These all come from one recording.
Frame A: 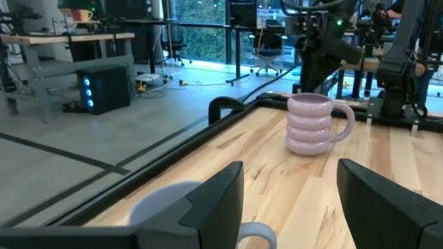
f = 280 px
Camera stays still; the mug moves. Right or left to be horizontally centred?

left

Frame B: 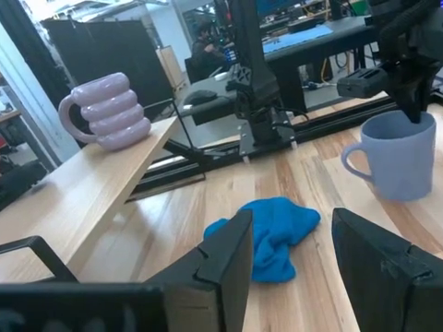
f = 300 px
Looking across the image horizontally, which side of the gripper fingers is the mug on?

right

